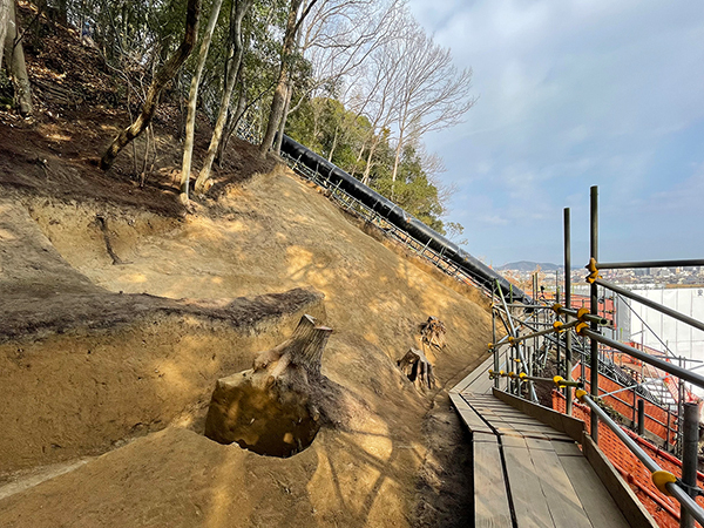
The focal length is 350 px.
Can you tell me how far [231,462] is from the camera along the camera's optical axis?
2.60 m

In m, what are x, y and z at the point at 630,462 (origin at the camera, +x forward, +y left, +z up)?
(4.02, -3.16, -2.26)

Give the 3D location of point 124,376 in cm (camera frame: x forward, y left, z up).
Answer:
(319, 210, -104)

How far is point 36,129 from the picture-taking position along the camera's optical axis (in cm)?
743

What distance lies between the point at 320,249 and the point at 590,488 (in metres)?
9.96

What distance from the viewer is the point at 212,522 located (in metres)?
2.21

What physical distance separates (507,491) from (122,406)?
319 centimetres

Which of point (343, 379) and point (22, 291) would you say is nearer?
point (22, 291)

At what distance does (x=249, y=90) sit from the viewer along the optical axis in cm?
1287

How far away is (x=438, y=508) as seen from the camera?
9.64 feet

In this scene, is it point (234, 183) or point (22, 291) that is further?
point (234, 183)

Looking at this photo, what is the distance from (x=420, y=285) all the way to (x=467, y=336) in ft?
8.66

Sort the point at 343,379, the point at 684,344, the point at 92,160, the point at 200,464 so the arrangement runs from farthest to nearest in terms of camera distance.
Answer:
the point at 684,344 > the point at 92,160 > the point at 343,379 > the point at 200,464

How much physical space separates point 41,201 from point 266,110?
18891 millimetres

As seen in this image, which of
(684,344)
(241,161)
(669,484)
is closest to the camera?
(669,484)

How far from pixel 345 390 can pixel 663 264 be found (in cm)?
334

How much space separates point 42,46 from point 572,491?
50.2ft

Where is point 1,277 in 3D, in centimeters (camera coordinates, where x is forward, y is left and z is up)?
(382, 390, -15)

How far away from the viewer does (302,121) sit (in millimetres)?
20575

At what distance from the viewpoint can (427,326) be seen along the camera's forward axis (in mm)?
11326

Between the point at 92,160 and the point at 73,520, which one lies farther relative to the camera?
the point at 92,160

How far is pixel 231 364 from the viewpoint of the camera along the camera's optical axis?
164 inches

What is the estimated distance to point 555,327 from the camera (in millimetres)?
2895
